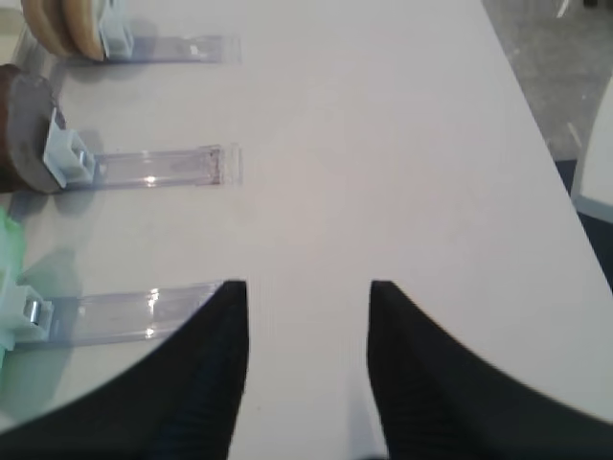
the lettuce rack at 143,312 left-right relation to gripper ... Left.
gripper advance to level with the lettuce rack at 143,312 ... 17 centimetres.
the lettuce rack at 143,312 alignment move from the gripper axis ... Left: 11 centimetres; down: 11 centimetres.
